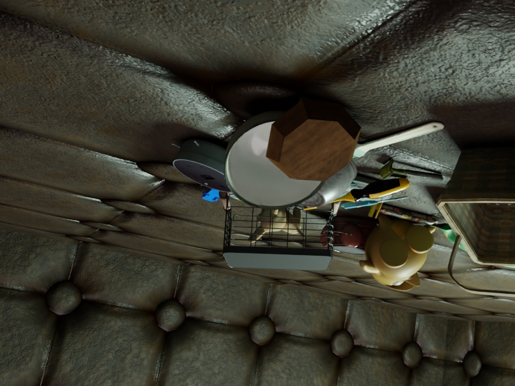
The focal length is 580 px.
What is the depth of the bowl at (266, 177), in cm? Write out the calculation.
Opposite edges: (247, 120), (297, 205)
Actual size across the view ≈ 14.3 cm
Size in the image = √((297 − 247)² + (205 − 120)²) = 99 px
Depth = focal length × actual size ÷ size in the image = 580 × 14.3 ÷ 99 = 83.8 cm
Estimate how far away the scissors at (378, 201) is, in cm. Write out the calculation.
Opposite edges: (340, 206), (407, 198)
Actual size across the view ≈ 12.5 cm
Size in the image = √((407 − 340)² + (206 − 198)²) = 67 px
Depth = focal length × actual size ÷ size in the image = 580 × 12.5 ÷ 67 = 108.2 cm
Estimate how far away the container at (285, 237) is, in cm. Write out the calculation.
Opposite edges: (224, 231), (332, 235)
Actual size across the view ≈ 21.8 cm
Size in the image = √((332 − 224)² + (235 − 231)²) = 108 px
Depth = focal length × actual size ÷ size in the image = 580 × 21.8 ÷ 108 = 117.1 cm
